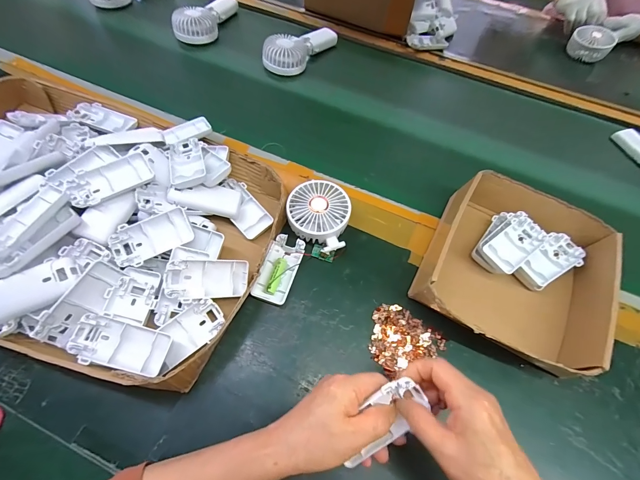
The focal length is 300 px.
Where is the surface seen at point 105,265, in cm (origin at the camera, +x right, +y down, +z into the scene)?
(-24.1, 2.9, 34.1)

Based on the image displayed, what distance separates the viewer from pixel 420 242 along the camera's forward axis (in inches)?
17.33

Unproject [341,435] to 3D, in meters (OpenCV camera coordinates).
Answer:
(0.017, 0.157, 0.244)

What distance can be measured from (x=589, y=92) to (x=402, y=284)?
30.54 inches

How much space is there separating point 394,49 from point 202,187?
1.807 ft

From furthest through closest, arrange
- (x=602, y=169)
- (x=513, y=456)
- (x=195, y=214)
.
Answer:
1. (x=602, y=169)
2. (x=195, y=214)
3. (x=513, y=456)

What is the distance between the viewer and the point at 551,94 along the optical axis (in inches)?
24.52

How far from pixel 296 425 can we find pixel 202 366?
0.145 meters

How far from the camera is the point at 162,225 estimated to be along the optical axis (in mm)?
374

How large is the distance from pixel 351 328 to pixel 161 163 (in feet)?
1.107

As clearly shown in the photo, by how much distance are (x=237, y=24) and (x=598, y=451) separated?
3.139 ft

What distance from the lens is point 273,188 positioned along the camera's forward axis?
0.453 meters

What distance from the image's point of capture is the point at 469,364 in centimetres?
36.7

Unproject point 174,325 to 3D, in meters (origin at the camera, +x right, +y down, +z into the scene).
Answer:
(-0.166, 0.098, 0.347)

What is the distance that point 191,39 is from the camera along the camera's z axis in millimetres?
628

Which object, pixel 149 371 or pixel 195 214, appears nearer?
pixel 149 371

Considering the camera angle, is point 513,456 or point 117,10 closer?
point 513,456

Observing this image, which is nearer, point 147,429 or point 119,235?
point 147,429

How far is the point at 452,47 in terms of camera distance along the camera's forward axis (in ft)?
2.996

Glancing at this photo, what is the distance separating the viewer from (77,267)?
0.340 meters

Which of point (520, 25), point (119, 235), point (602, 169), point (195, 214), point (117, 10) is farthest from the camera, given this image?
point (520, 25)

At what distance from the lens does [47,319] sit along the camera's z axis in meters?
0.314

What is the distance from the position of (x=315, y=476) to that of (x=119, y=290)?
0.951ft
